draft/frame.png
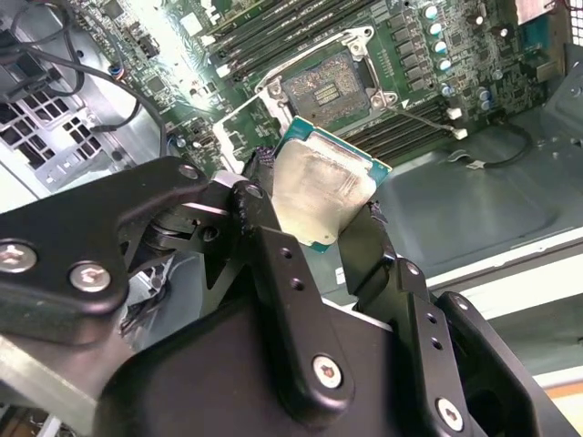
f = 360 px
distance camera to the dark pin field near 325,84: 291 millimeters
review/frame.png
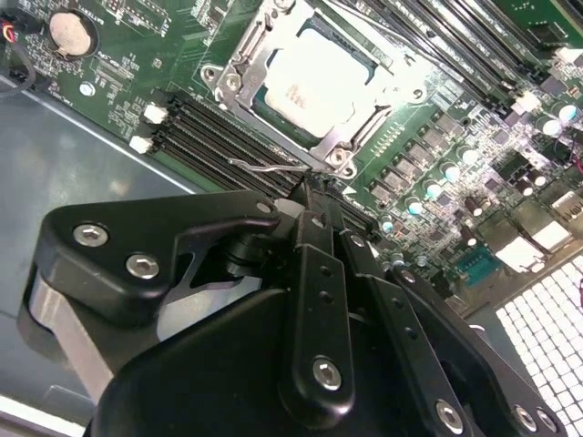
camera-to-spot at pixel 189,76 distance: 190 millimeters
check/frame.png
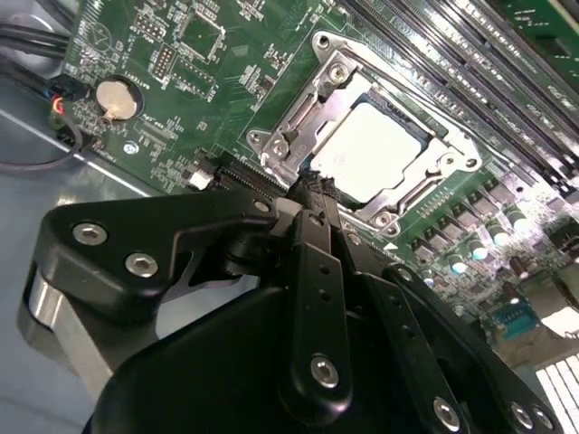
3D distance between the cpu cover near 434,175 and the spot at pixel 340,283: 114 millimeters
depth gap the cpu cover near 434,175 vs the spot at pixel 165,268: 107 millimeters
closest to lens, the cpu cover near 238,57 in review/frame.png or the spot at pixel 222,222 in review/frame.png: the spot at pixel 222,222 in review/frame.png
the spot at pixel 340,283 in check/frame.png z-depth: 91 millimeters
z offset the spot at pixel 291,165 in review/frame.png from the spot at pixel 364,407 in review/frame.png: 145 millimeters
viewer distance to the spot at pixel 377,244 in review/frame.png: 218 millimeters
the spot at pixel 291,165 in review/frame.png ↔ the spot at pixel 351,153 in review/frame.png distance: 35 millimeters
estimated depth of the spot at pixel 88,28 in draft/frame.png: 272 millimeters
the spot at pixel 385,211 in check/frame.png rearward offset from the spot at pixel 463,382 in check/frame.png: 105 millimeters
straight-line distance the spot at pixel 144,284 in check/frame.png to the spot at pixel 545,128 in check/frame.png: 182 millimeters
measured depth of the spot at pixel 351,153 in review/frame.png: 202 millimeters
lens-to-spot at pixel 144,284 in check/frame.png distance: 67 millimeters
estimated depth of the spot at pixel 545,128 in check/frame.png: 163 millimeters
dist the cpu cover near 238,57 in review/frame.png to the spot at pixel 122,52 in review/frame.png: 62 millimeters
